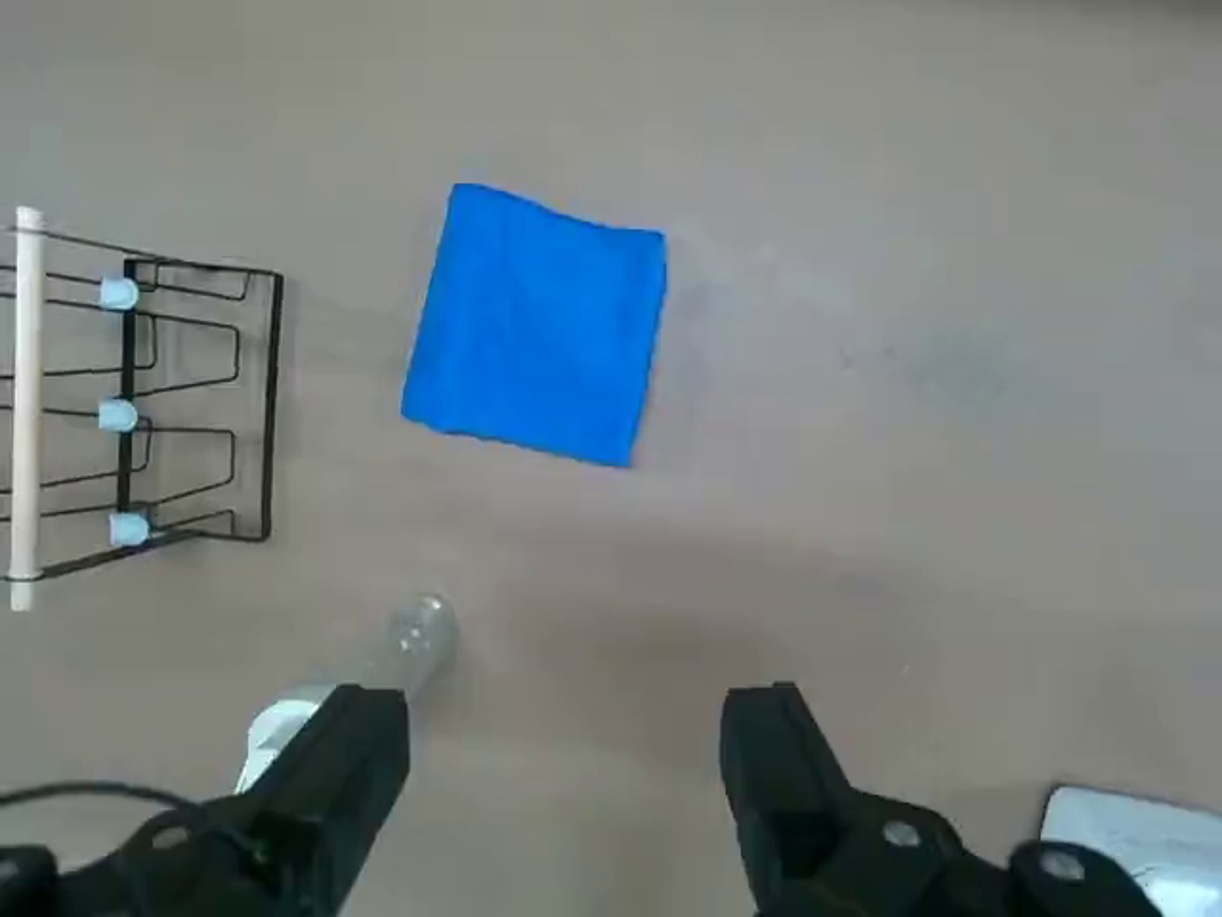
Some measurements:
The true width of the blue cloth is 178 mm.
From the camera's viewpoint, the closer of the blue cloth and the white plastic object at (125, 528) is the white plastic object.
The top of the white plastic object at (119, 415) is 161 mm above the table.
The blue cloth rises 21 mm from the table.
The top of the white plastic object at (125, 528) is 187 mm above the table.
